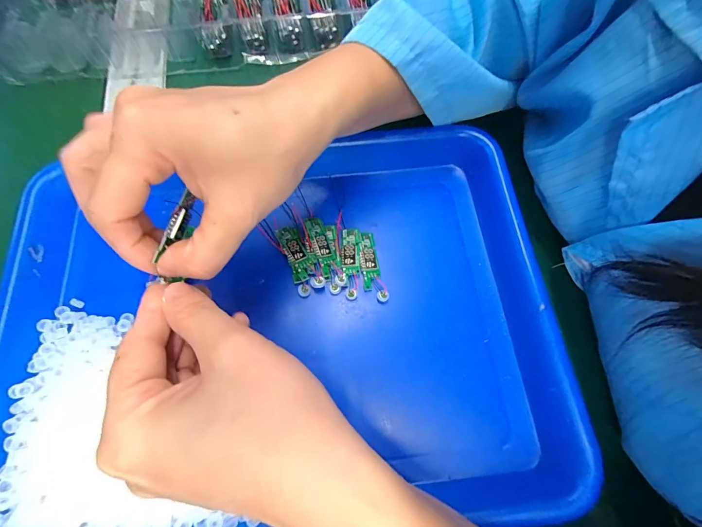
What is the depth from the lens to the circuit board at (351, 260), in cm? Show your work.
Opposite edges: (348, 228), (352, 300)
True size across the view ≈ 4.9 cm
Apparent size = sqrt((352 - 348)^2 + (300 - 228)^2) = 72 px
Focal length ≈ 350 px
Depth = focal length * true size / apparent size = 350 * 4.9 / 72 = 23.8 cm
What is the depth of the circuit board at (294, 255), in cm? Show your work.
Opposite edges: (284, 227), (306, 282)
True size across the view ≈ 4.0 cm
Apparent size = sqrt((306 - 284)^2 + (282 - 227)^2) = 59 px
Depth = focal length * true size / apparent size = 350 * 4.0 / 59 = 23.7 cm
